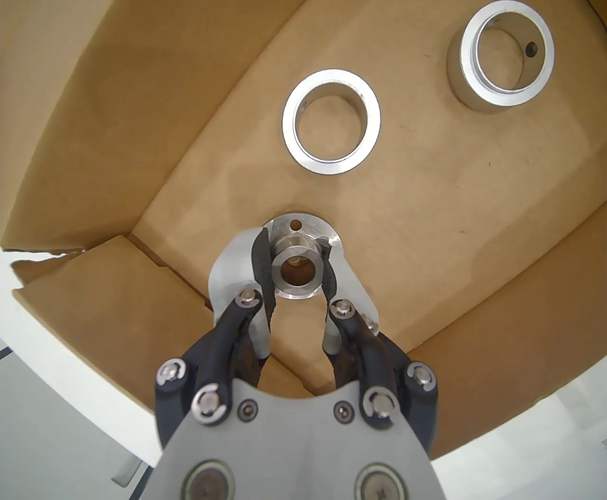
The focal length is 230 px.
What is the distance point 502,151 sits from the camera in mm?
117

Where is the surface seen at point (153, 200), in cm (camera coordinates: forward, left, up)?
(14.6, 9.4, 3.5)

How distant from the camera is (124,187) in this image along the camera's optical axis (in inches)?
4.89

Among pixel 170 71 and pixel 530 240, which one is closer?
pixel 170 71

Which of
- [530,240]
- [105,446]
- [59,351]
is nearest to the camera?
[530,240]

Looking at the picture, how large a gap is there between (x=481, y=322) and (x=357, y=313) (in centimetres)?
10.9

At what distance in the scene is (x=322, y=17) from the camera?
10.9 cm

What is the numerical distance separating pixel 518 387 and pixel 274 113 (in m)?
0.190

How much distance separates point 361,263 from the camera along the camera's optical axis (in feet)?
0.472

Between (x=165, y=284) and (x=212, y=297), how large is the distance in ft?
0.276

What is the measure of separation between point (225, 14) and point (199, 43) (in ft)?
0.054

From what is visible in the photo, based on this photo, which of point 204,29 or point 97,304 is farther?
point 97,304

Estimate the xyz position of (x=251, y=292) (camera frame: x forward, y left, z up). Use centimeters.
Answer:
(8.1, 1.6, -1.4)

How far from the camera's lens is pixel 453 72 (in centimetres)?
10.5

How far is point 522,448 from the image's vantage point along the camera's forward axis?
0.185 metres

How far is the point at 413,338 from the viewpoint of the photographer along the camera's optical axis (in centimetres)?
15.5

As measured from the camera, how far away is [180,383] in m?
0.067

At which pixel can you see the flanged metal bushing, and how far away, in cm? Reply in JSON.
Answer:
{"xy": [303, 247], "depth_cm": 11.7}
